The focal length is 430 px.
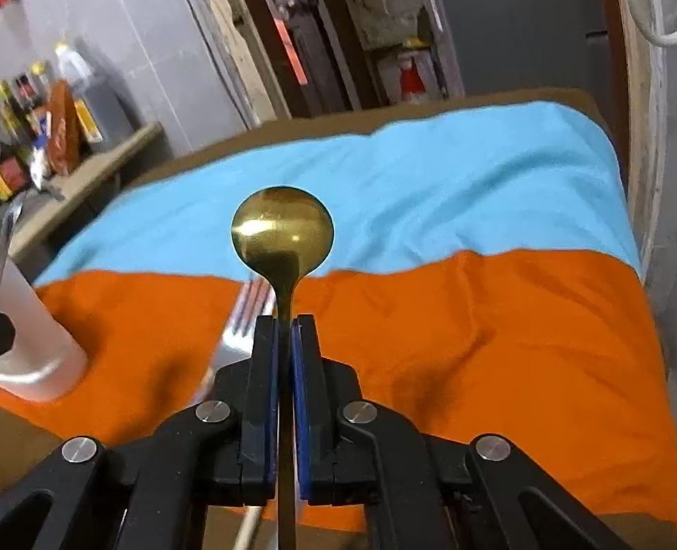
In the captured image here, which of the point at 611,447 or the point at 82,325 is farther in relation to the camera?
the point at 82,325

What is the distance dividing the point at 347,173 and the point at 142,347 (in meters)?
0.20

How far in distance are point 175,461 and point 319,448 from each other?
0.03 m

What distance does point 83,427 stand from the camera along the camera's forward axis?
215mm

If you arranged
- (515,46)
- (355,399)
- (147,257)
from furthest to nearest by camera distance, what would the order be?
1. (515,46)
2. (147,257)
3. (355,399)

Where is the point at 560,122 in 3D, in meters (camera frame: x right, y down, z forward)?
(0.168, -0.105, 0.272)

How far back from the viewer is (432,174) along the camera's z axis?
28.8 centimetres

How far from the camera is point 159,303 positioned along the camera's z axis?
289 millimetres

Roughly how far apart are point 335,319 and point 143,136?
2.283ft

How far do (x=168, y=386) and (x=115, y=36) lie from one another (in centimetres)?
76.5

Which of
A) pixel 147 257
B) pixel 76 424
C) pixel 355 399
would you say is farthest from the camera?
pixel 147 257

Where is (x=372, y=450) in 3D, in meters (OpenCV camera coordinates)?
(0.007, 0.034, 0.079)

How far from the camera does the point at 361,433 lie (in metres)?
0.08

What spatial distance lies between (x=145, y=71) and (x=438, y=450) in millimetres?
861

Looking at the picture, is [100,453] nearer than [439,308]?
Yes

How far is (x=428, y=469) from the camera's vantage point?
0.231ft

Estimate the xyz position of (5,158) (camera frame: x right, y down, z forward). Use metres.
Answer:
(-0.727, -0.237, 0.708)

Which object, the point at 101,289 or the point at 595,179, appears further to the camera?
the point at 101,289

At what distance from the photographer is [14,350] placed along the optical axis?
0.718ft

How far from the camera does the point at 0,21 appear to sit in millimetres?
646

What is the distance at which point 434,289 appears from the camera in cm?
23.2

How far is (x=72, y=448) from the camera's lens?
0.06m

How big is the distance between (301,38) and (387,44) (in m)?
0.64
